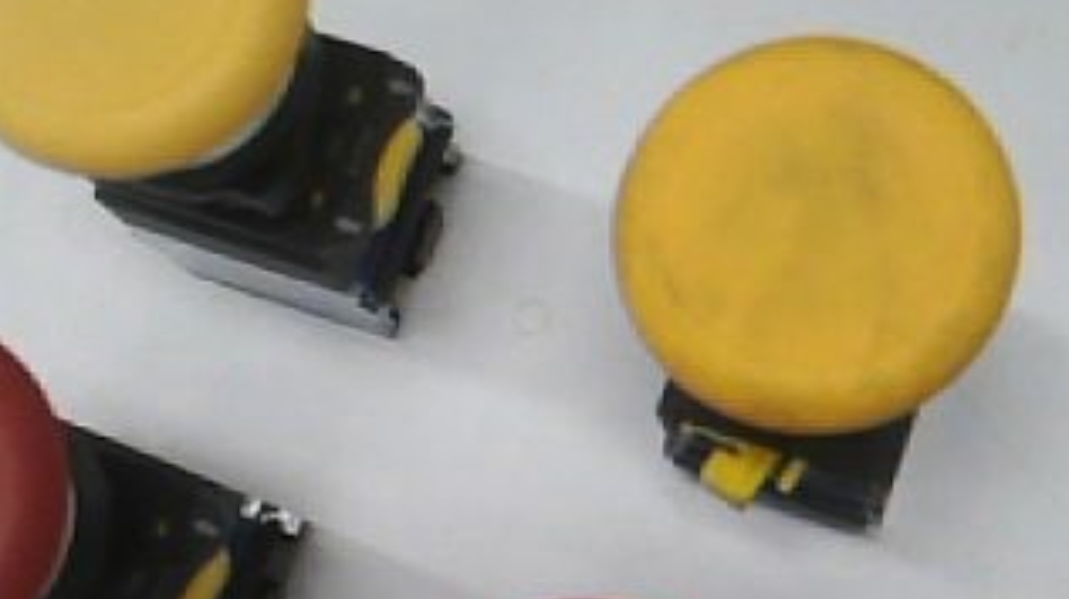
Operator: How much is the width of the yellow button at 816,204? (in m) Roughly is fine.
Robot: ~0.04 m.
